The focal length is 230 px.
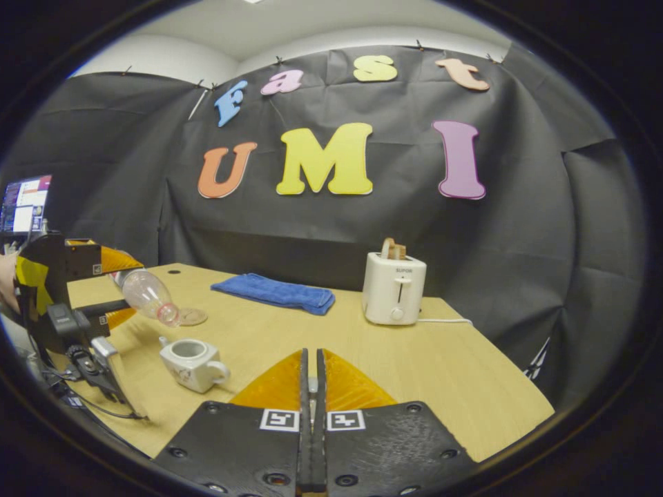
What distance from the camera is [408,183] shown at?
1.953ft

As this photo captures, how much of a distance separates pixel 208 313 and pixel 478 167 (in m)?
0.848

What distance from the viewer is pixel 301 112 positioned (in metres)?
0.718

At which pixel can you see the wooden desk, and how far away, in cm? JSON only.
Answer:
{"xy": [424, 373], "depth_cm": 26.4}

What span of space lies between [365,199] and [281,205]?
0.970 feet

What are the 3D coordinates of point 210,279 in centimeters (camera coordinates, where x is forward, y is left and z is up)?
(69.5, 43.4, -12.4)

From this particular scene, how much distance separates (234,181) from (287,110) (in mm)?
417

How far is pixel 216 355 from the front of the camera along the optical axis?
0.659 ft

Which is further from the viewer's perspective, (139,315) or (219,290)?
(219,290)

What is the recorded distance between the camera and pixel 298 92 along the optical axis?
71.9cm

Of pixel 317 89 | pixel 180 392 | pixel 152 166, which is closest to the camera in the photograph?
pixel 180 392

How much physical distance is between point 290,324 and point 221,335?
0.149m

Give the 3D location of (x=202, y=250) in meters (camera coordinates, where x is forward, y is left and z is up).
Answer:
(0.839, 0.563, -0.008)

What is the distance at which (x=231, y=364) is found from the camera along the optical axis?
0.839ft

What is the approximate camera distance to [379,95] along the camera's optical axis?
61.8 cm

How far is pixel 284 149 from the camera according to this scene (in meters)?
0.746

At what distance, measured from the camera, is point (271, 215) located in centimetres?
75.2
